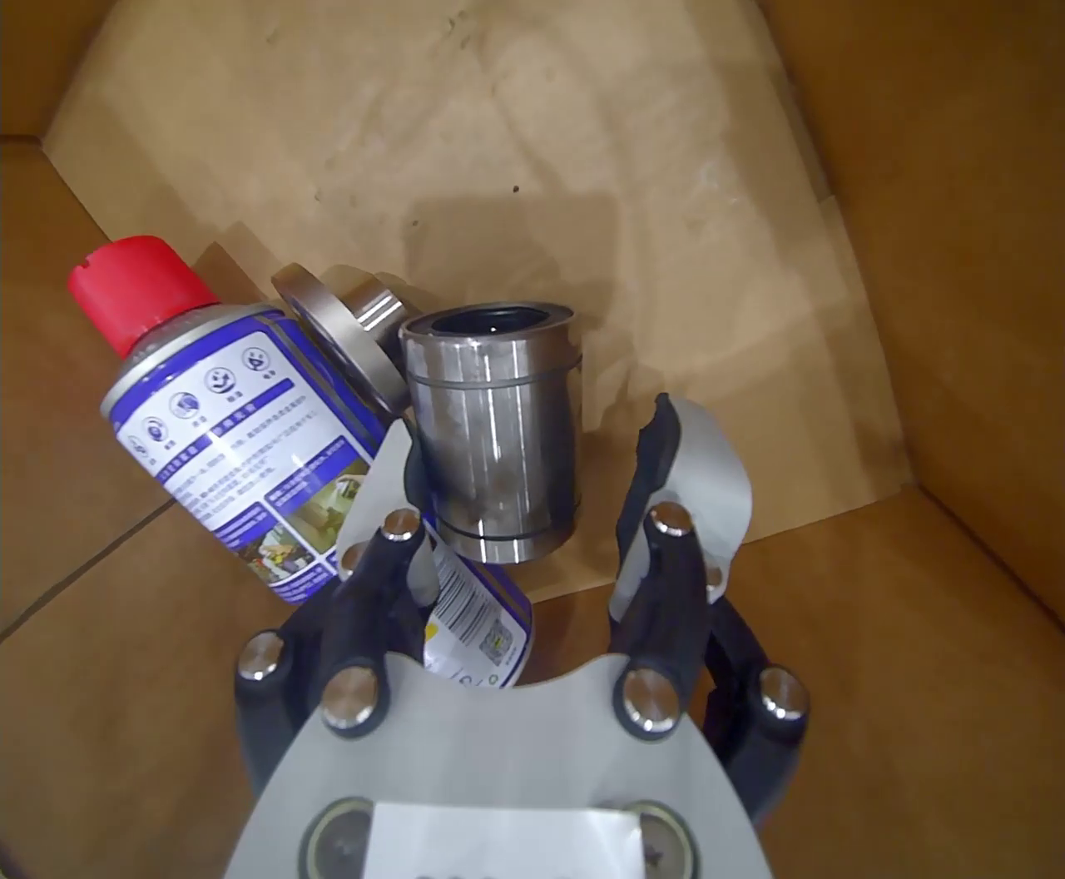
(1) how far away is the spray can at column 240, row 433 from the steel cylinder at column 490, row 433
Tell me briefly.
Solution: 69 mm
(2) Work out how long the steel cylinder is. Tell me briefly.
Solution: close to 72 mm
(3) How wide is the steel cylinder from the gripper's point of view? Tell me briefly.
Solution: I'd say 41 mm.
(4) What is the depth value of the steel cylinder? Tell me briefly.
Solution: I'd estimate 96 mm.
